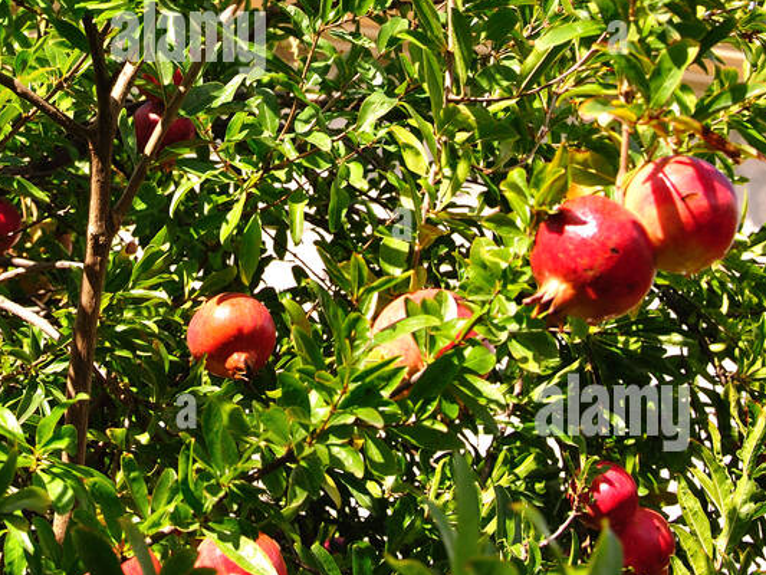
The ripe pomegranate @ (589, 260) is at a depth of 0.98 meters.
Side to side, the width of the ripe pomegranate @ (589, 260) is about 0.08 meters.
